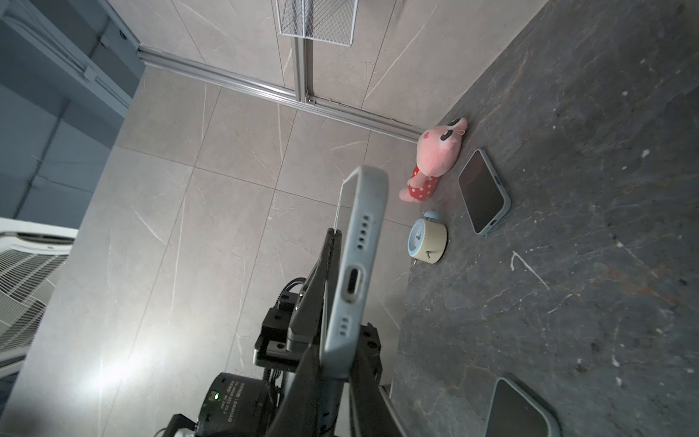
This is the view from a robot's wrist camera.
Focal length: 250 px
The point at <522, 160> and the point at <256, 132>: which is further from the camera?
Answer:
the point at <256, 132>
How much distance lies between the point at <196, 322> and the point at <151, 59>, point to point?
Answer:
29.9 in
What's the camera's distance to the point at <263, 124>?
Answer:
30.9 in
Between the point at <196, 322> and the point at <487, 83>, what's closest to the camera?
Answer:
the point at <487, 83>
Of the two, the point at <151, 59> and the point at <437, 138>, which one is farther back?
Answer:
the point at <151, 59>
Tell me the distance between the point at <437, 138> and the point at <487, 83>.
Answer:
5.3 in
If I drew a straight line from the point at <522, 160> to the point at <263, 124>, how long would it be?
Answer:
27.2 in
